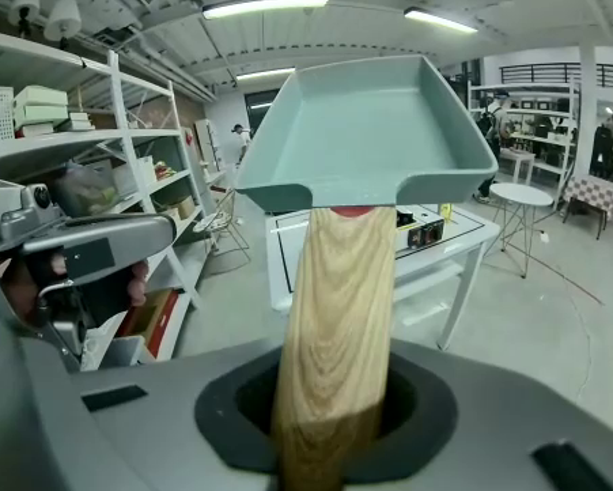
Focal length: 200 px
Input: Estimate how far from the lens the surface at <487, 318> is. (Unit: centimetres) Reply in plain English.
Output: From the viewpoint of this photo, the surface at <487, 318> is 103.2 centimetres away.
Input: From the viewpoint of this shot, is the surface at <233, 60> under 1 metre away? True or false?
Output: false
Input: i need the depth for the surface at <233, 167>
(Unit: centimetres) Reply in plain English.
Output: From the viewpoint of this photo, the surface at <233, 167> is 468.3 centimetres away.
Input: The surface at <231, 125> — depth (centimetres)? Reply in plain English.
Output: In camera coordinates, the surface at <231, 125> has a depth of 489.1 centimetres.
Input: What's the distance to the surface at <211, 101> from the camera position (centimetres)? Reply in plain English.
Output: The depth of the surface at <211, 101> is 447.1 centimetres.
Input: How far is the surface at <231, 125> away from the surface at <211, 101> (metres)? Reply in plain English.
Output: A straight line from the surface at <231, 125> to the surface at <211, 101> would be 0.854 metres long.
